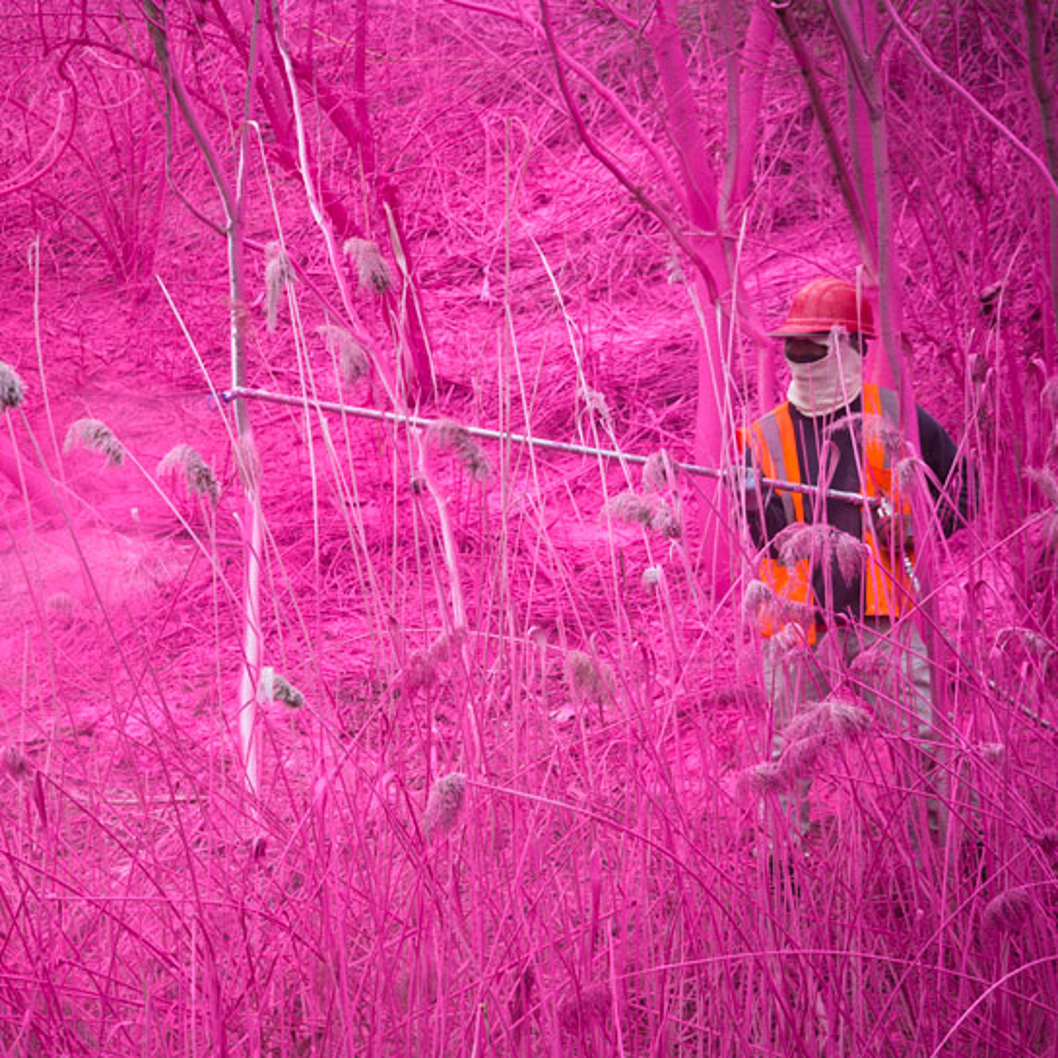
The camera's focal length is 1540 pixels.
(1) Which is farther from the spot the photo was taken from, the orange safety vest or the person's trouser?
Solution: The orange safety vest
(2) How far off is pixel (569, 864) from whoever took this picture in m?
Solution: 3.81 m
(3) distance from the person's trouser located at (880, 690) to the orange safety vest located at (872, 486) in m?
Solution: 0.81 m
